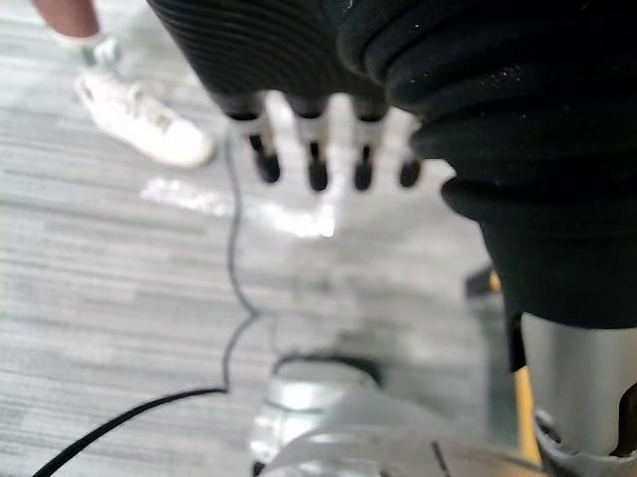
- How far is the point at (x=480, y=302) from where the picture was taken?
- Depth: 591 mm.
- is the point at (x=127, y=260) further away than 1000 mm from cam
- no
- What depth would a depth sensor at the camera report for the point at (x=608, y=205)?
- It's 77 mm away.
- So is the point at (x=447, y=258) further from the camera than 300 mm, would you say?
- yes
